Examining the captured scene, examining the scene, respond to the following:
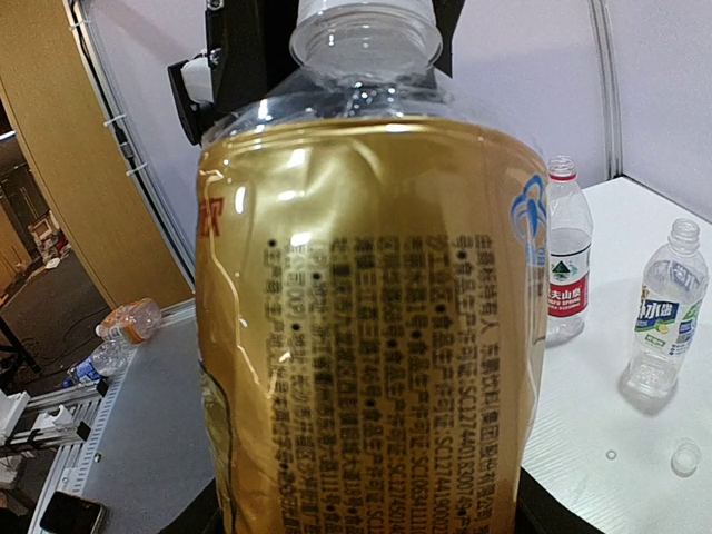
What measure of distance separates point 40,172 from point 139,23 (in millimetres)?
1123

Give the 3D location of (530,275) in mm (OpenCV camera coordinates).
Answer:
(30, 1, 59)

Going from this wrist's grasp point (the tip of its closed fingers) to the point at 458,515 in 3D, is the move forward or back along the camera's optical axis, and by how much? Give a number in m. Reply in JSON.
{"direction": "back", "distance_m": 0.043}

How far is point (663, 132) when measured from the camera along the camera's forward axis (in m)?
0.559

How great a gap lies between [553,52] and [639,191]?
0.353 metres

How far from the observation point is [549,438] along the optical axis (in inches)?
13.17

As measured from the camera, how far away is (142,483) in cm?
44.2

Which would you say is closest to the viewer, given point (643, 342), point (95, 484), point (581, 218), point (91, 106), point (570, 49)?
point (643, 342)

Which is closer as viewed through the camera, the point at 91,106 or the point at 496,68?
the point at 496,68

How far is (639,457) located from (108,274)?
1.857 m

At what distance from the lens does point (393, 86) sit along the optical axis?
63 mm

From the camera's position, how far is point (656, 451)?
10.38 inches

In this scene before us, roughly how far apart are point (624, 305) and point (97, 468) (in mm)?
846

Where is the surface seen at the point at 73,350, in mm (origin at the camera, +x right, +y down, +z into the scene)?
(-2449, 746, 2774)

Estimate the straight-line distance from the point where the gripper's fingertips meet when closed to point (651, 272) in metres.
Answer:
0.355

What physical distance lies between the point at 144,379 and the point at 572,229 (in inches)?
29.74

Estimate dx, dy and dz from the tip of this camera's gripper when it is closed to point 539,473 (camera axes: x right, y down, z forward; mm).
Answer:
(187, 152, 215)

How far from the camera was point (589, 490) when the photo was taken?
10.63 inches

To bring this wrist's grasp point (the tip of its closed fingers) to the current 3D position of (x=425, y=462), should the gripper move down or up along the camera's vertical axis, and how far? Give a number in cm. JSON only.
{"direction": "up", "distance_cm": 2.3}

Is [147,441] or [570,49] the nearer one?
[147,441]

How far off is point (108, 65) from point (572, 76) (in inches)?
39.02

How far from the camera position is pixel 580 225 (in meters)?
0.371

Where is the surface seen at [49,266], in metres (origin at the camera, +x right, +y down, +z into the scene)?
(-4.708, -0.019, 4.791)

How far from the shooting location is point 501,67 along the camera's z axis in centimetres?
68.3

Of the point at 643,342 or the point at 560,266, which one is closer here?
the point at 643,342

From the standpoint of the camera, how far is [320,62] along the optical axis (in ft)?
0.237

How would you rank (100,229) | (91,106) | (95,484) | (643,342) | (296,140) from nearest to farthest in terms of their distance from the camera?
(296,140) → (643,342) → (95,484) → (91,106) → (100,229)
